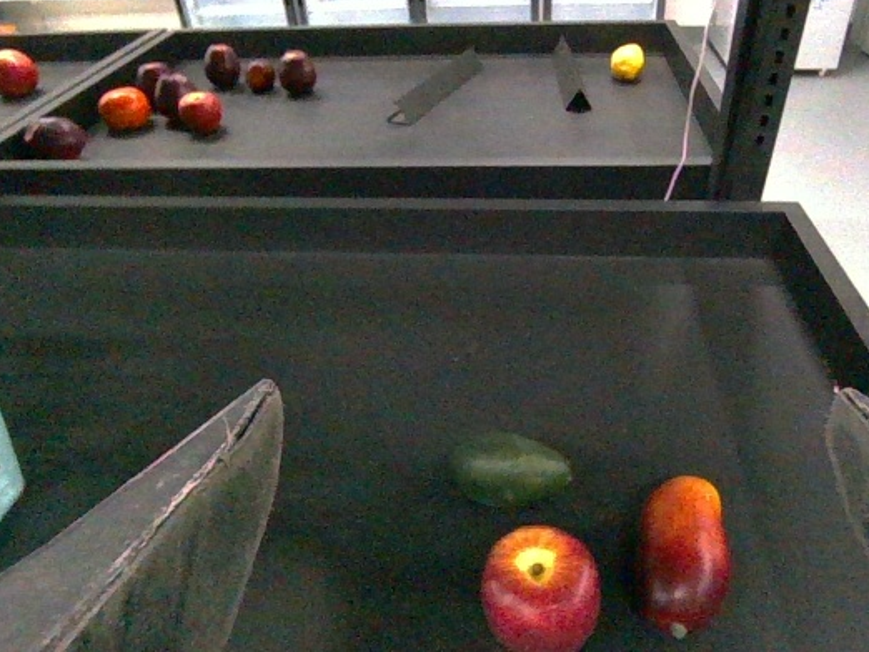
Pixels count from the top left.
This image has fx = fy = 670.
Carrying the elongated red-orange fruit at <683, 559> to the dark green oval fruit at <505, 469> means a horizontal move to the left in the frame.
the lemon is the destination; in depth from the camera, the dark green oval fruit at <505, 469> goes farther
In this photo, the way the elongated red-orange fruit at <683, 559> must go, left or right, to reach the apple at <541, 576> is left.
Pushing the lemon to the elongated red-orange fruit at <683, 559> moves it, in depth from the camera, closer
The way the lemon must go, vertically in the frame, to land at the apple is down.
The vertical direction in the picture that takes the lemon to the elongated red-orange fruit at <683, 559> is down.
